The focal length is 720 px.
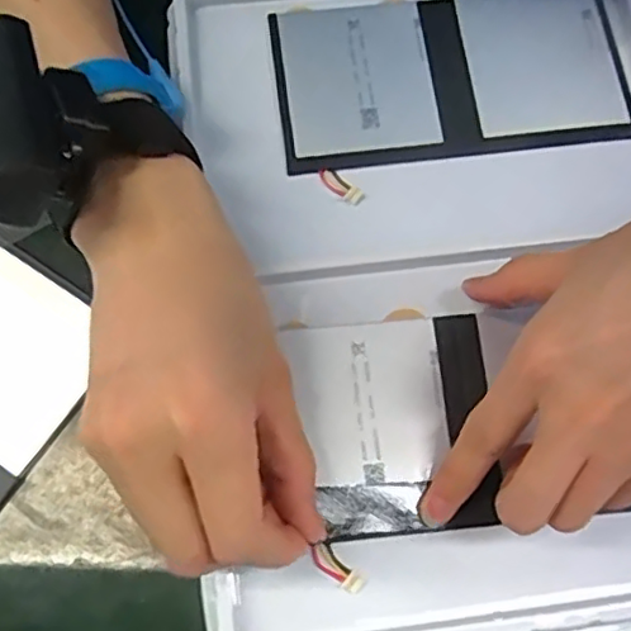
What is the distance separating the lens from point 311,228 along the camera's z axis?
34.0 centimetres

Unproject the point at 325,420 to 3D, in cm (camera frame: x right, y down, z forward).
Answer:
(0.4, 4.5, 30.7)

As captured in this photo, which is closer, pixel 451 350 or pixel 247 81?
pixel 451 350

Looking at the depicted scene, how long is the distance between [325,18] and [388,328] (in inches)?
6.73

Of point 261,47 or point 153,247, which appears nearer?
point 153,247

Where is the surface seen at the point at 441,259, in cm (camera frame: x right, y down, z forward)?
(5.8, -2.6, 32.7)

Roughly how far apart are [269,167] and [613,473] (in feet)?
0.674

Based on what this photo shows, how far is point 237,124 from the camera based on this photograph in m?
0.353

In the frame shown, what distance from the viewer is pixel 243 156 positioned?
0.349 meters

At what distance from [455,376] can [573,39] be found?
0.195 m

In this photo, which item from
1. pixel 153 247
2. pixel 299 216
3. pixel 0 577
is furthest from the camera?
pixel 299 216

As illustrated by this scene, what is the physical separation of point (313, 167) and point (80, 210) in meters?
0.118

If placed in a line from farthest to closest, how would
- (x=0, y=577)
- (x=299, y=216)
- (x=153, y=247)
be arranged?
(x=299, y=216) > (x=0, y=577) > (x=153, y=247)

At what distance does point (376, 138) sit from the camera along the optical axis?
1.145ft

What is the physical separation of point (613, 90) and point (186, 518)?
29.0 cm

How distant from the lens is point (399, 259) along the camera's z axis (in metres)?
0.330

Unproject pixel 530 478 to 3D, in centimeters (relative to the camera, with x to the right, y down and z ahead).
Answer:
(7.6, 5.7, 25.2)

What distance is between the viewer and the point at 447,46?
1.196 feet

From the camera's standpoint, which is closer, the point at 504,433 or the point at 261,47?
the point at 504,433

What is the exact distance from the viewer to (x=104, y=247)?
10.67 inches

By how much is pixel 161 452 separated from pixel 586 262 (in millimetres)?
154

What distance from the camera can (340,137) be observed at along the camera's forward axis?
0.349 meters

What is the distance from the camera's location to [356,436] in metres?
0.304
